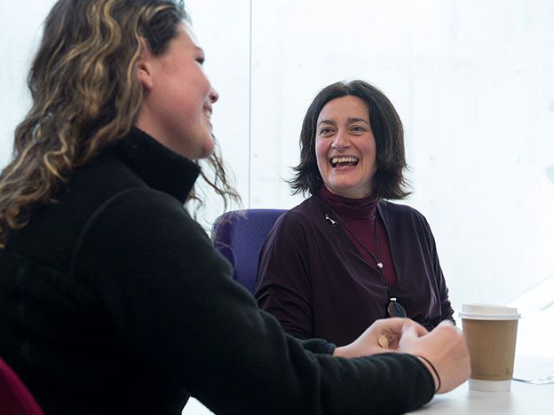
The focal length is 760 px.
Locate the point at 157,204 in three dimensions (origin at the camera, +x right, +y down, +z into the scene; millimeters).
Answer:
(-138, -4, 882)

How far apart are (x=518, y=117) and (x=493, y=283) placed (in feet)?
2.78

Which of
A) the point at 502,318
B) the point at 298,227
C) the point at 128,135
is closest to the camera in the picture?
the point at 128,135

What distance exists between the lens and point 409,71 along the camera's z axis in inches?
144

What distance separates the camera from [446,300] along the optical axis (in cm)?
225

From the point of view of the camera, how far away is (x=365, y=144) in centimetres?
235

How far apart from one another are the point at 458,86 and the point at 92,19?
9.68 ft

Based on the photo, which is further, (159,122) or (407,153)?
(407,153)

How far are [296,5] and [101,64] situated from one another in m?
2.56

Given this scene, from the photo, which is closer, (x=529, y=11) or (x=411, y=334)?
(x=411, y=334)

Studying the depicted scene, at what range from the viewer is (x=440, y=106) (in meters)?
3.73

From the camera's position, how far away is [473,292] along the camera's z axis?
12.4 ft

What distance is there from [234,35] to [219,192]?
211 cm

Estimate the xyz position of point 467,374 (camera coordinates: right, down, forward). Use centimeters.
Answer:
(27, 24, 109)

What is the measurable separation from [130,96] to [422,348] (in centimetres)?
54

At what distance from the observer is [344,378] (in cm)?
95

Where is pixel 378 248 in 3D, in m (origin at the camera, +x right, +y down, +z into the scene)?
(0.29, 0.12, 2.20)

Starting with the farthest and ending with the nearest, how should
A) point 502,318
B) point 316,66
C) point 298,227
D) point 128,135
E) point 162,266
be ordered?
point 316,66
point 298,227
point 502,318
point 128,135
point 162,266

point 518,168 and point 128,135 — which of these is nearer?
point 128,135

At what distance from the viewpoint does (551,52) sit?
3826 mm

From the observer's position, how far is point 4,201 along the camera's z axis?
0.97 m

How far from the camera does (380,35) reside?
360 cm

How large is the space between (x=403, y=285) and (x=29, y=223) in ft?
4.42
